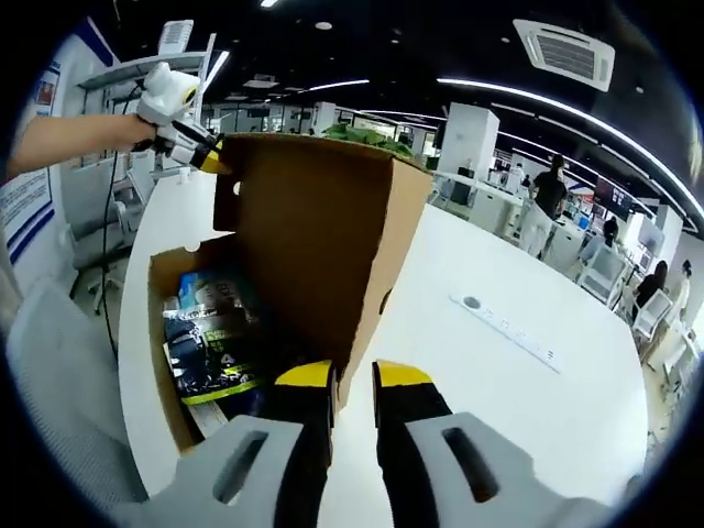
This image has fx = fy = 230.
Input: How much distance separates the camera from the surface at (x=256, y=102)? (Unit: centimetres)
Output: 509.5
